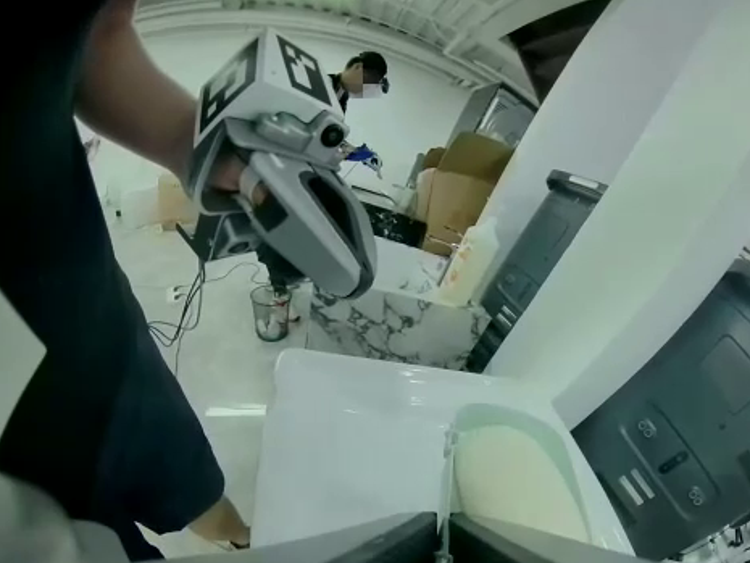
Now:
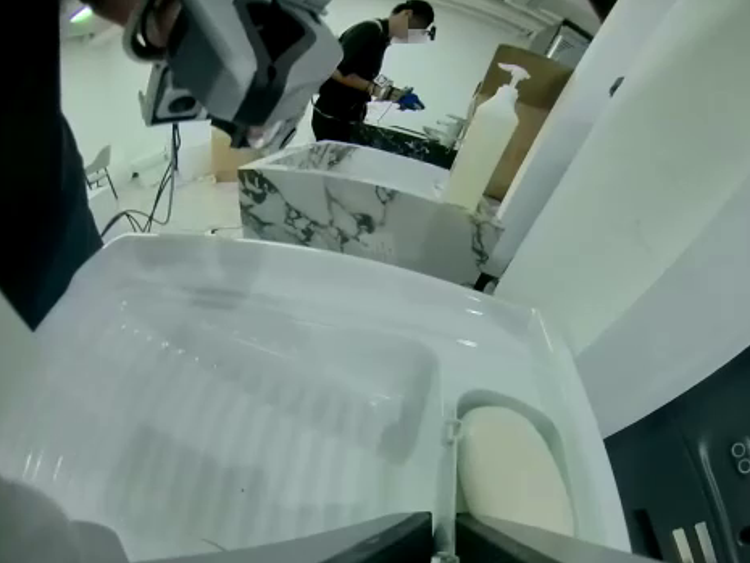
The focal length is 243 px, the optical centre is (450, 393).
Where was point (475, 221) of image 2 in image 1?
[475, 316]
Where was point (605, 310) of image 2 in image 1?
[562, 381]
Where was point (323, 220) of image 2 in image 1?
[378, 320]
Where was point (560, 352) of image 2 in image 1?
[545, 400]
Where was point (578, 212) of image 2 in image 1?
[544, 327]
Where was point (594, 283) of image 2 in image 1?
[555, 368]
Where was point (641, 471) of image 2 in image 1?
[590, 449]
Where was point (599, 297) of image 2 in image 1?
[558, 375]
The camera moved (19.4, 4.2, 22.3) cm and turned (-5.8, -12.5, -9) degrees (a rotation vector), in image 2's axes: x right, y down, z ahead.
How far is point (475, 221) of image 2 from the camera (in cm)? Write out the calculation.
Same point in image 1: (475, 316)
Lens distortion: too large to triangulate
Estimated depth ≈ 35.9 cm
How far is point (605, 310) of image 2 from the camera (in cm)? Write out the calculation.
Same point in image 1: (562, 381)
Lens distortion: too large to triangulate
Estimated depth ≈ 17.3 cm
